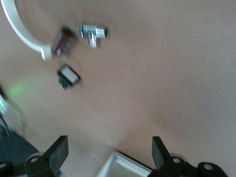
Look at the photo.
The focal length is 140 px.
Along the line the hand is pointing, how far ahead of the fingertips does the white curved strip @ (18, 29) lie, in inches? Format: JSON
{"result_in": 7.0}
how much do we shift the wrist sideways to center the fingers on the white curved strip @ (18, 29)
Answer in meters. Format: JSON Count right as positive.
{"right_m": -0.220}
